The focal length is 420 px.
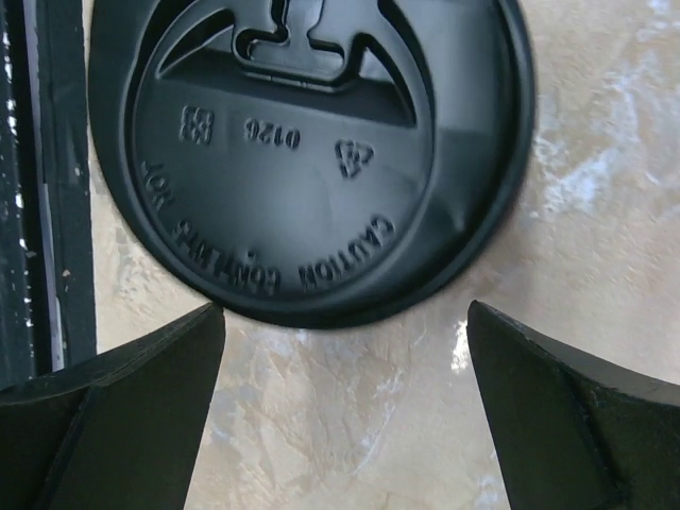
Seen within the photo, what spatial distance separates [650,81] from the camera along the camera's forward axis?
161 millimetres

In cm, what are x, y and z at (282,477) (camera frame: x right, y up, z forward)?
(-3.7, -12.2, 23.4)

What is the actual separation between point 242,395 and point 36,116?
0.188m

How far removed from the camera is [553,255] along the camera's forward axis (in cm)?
18.2

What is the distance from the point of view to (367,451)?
0.722ft

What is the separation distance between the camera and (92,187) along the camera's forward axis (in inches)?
8.63

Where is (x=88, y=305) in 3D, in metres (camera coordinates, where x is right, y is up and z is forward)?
(-0.149, -0.025, 0.237)

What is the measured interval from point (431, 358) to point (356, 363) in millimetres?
38

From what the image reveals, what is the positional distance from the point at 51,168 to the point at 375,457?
0.765 ft

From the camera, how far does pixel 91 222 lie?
0.225 m

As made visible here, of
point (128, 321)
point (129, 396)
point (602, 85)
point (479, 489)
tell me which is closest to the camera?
point (129, 396)

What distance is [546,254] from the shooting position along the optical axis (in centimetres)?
18.2

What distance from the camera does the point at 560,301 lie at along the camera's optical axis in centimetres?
18.5

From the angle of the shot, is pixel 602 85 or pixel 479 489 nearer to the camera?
pixel 602 85

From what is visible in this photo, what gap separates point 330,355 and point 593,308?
0.124m

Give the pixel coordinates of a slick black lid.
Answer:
[308, 150]

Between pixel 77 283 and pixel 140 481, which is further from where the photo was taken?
pixel 77 283

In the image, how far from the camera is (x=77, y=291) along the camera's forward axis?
9.34 inches
